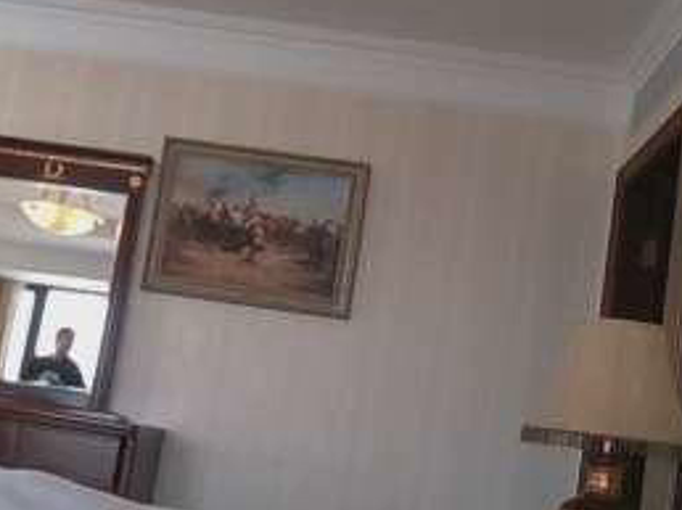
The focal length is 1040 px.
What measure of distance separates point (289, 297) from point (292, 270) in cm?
10.1

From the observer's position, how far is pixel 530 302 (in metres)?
3.884

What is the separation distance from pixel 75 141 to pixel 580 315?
6.677 ft

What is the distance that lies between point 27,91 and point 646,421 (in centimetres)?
274.5

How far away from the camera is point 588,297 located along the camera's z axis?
3.886m

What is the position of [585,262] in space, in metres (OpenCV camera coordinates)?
(0.915, 0.033, 3.909)

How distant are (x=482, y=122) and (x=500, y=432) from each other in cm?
117.7

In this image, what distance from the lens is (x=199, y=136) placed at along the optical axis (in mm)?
4017

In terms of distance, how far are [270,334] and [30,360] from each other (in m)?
0.903

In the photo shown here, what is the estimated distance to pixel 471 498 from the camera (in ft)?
12.311

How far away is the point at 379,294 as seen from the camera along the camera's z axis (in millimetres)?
3895

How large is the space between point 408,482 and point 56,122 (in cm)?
192.5

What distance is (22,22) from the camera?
4.107 meters

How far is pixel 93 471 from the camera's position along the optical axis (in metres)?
3.323

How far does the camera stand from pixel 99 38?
4091 mm

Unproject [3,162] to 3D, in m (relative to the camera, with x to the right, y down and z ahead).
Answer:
(-1.283, -0.351, 3.937)

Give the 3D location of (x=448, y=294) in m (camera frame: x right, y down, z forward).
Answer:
(0.399, 0.151, 3.893)

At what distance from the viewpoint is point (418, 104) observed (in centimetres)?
402.8
